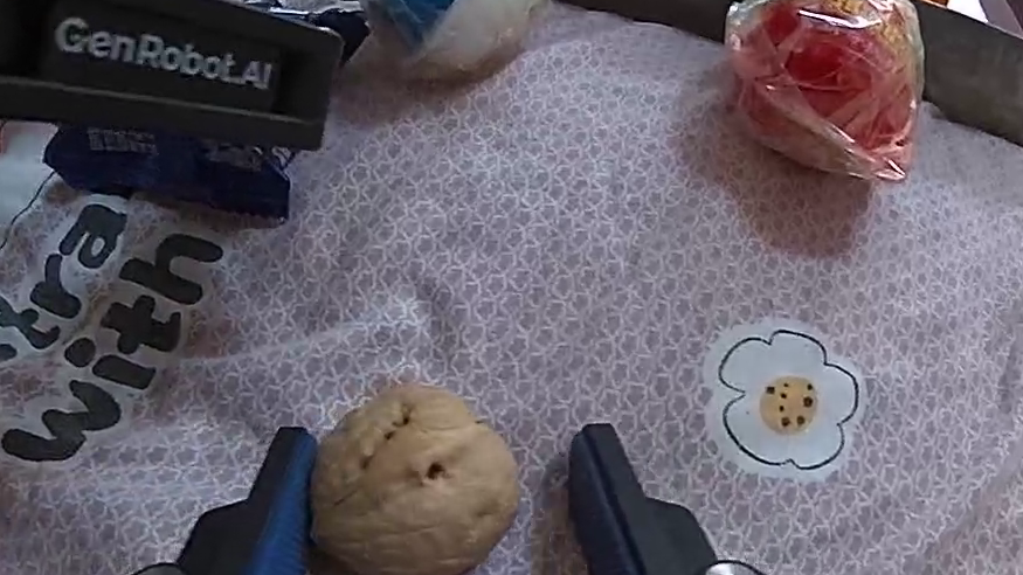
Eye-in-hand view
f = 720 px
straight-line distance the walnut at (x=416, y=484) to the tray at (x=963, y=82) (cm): 21.4
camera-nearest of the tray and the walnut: walnut
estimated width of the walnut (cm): 3.3
